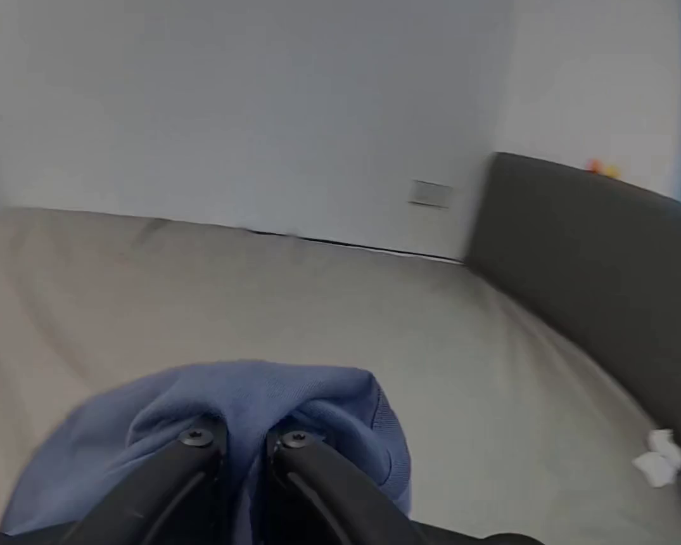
Where along the depth axis is point (4, 141), counting from the camera, in m? Answer in a sentence.
The depth is 0.881 m.

Where along the depth axis is point (523, 263), counting from the camera, in m? Answer in a sentence.
The depth is 1.268 m.

Where along the depth axis is point (101, 148), counting from the camera, in m? Answer in a sentence.
The depth is 1.037 m.

Where along the depth axis is point (48, 365), counting from the camera, in m? Answer in a sentence.
The depth is 0.438 m.

Where along the depth axis is point (408, 227), counting from the camera, in m? Answer in a sentence.
The depth is 1.523 m.

Where along the depth axis is point (424, 177), counting from the camera, in m? Answer in a sentence.
The depth is 1.453 m.

